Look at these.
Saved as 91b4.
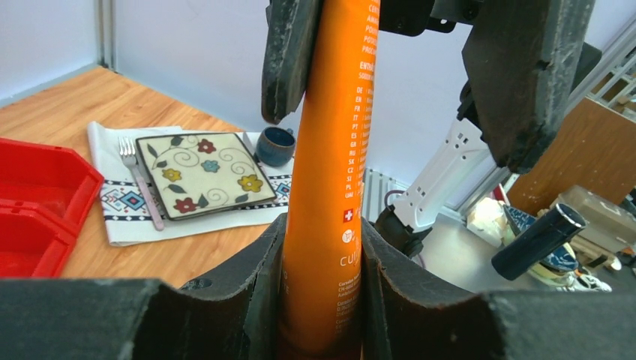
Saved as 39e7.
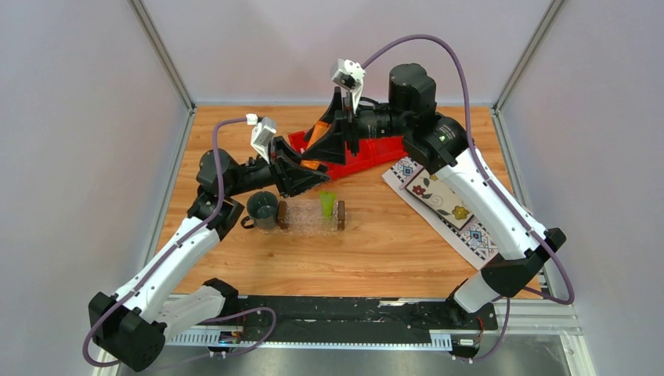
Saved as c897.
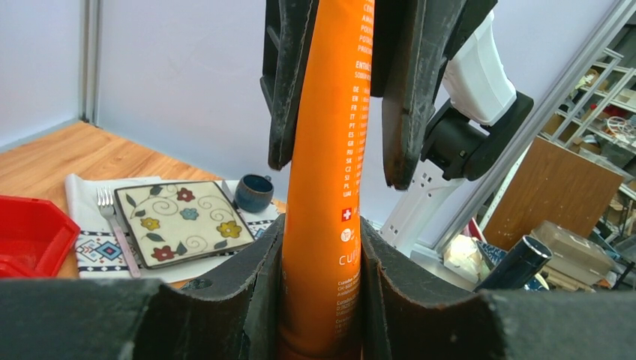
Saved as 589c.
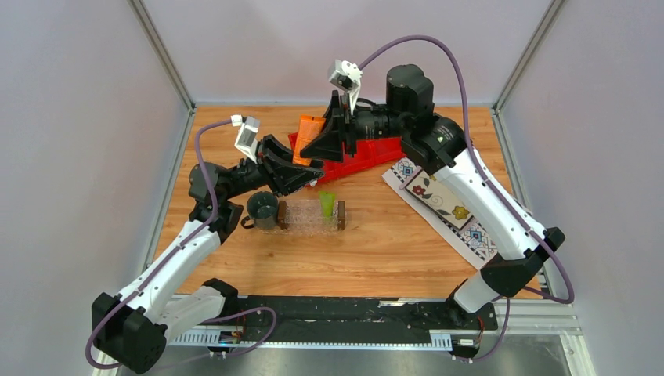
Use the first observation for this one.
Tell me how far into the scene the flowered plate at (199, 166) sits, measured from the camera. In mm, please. about 640 millimeters
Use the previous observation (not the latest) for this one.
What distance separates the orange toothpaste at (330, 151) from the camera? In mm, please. about 81 millimeters
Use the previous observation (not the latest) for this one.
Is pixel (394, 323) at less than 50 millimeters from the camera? nope
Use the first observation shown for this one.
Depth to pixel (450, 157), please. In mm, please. about 466 millimeters
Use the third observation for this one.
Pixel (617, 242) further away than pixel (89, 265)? yep
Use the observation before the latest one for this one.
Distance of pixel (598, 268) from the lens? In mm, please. about 2000 millimeters
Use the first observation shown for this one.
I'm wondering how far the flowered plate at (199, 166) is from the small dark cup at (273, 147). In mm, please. about 158 millimeters
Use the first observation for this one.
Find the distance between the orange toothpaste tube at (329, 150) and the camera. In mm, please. about 81 millimeters
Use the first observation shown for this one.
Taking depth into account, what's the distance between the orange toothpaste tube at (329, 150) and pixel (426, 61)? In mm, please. about 711 millimeters
